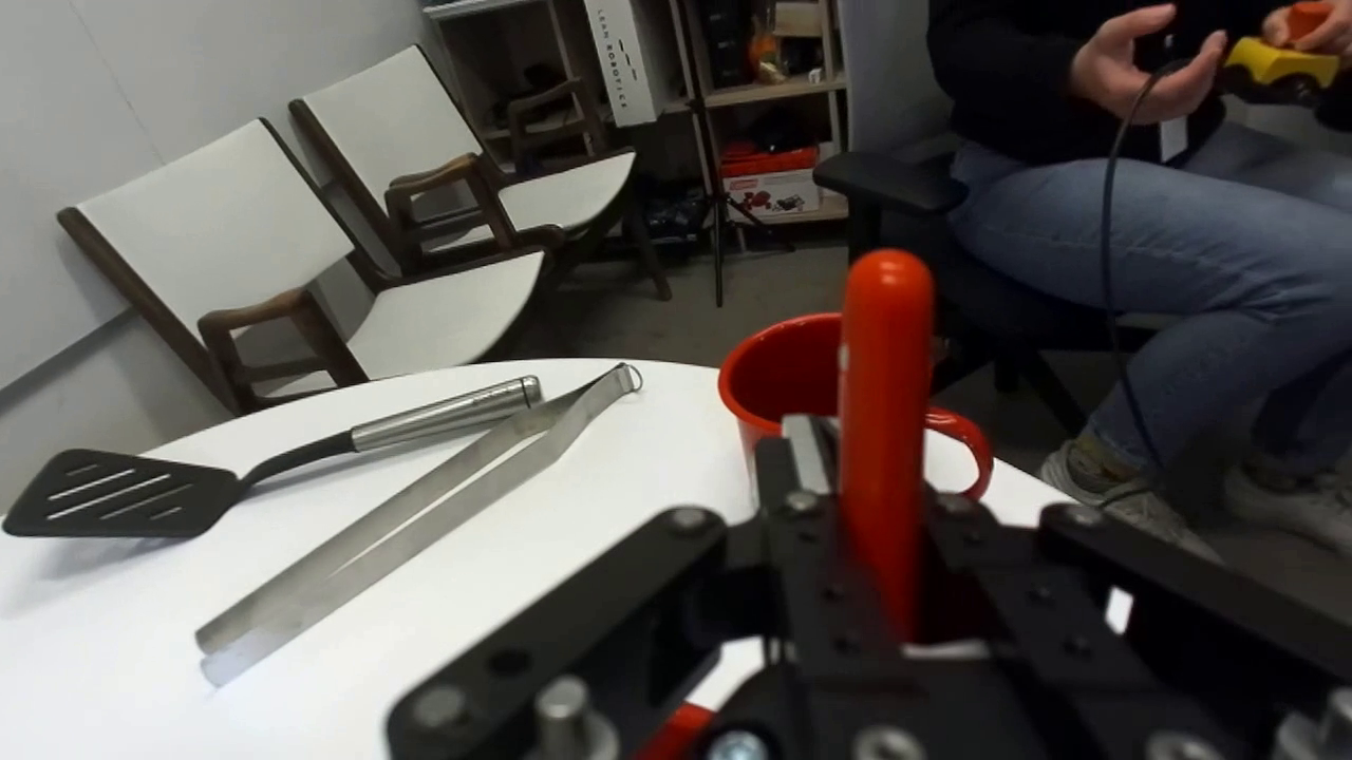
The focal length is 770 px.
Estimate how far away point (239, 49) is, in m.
1.693
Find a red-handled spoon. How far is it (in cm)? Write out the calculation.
Position in the image: (885, 413)
Edges: (839, 443), (923, 446)
Span in pixels = sqrt((923 - 839)**2 + (446 - 443)**2) = 84 px
Physical span ~ 1.2 cm
Distance = focal length * physical span / span in pixels = 770 * 1.2 / 84 = 11.0 cm
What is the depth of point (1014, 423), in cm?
151.3
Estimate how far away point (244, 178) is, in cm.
157.3
